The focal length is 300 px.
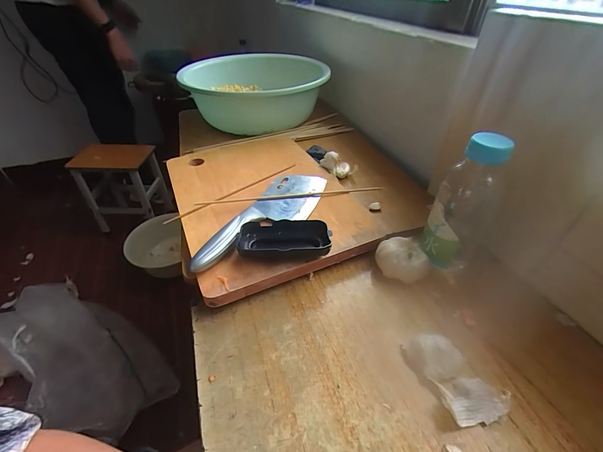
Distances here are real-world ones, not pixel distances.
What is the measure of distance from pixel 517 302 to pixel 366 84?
439 millimetres

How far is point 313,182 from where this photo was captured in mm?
450

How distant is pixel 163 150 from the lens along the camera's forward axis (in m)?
1.06

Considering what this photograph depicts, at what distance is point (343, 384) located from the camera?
27.3cm

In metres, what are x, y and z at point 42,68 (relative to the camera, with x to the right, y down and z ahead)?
(-0.645, -0.394, 0.737)

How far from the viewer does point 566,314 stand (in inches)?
12.28

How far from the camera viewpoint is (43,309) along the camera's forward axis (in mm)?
807

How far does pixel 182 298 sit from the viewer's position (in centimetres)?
96.3

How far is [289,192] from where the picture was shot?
0.43m

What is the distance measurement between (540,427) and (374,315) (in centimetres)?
15.9

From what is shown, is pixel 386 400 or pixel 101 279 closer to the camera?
pixel 386 400

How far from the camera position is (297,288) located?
13.84 inches

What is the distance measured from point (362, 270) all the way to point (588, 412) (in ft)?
0.75

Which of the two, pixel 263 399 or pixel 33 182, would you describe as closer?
pixel 263 399

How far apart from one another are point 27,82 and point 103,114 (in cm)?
17.3

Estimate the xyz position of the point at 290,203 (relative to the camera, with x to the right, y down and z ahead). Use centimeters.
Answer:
(-1.5, -3.2, 41.1)

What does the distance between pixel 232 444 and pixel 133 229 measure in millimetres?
1088

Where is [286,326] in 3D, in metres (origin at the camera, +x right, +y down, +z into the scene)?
(-0.016, 0.108, 0.316)

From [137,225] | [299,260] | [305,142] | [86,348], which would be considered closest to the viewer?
[299,260]

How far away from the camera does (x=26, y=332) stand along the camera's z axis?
77.8 cm

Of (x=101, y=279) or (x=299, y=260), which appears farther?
(x=101, y=279)

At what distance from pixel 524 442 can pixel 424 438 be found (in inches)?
3.09

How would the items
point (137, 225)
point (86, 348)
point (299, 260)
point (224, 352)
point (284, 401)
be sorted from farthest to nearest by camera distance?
point (137, 225), point (86, 348), point (299, 260), point (224, 352), point (284, 401)
